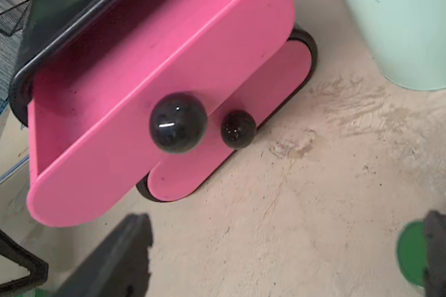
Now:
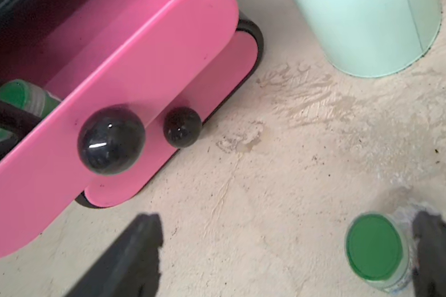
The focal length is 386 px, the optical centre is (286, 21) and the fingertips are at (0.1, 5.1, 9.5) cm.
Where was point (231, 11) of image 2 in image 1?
[288, 11]
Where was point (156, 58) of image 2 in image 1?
[218, 52]
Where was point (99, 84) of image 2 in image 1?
[168, 71]
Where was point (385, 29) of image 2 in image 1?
[440, 39]
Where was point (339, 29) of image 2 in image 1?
[393, 39]
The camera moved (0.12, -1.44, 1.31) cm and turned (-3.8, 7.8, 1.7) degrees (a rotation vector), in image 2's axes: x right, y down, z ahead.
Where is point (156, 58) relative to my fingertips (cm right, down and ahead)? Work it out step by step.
Same point in image 1: (218, 52)
Lens distortion: small
Corrected for the turn = (218, 52) rotated by (3.8, -7.8, -1.7) degrees = (163, 30)
Parallax in y = 30 - 58 = -28 px
Pixels from centre = 30 - 21 = 9 px
Depth = (focal length * move down - pixels from centre * move ahead) / parallax = (386 * (-1.44) - 9 * 1.31) / (-28) = (-555.84 - 11.79) / (-28) = -567.63 / (-28) = 20.3 cm
Right of the camera: about -6.8 cm
Down from the camera: about 1.8 cm
From the fingertips = (right, down, depth) - fingertips = (-6.8, 1.8, 20.3) - (0.1, 5.1, 9.5) = (-6.9, -3.3, 10.8) cm
Between the fingers? no
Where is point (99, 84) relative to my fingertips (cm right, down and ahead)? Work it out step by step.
Same point in image 1: (168, 71)
Lens distortion: small
Corrected for the turn = (168, 71) rotated by (3.8, -7.8, -1.7) degrees = (110, 52)
Parallax in y = 52 - 84 = -32 px
Pixels from centre = 52 - 21 = 31 px
Depth = (focal length * move down - pixels from centre * move ahead) / parallax = (386 * (-1.44) - 31 * 1.31) / (-32) = (-555.84 - 40.61) / (-32) = -596.45 / (-32) = 18.6 cm
Right of the camera: about -9.1 cm
Down from the camera: about 2.9 cm
From the fingertips = (right, down, depth) - fingertips = (-9.1, 2.9, 18.6) - (0.1, 5.1, 9.5) = (-9.2, -2.2, 9.1) cm
Between the fingers? no
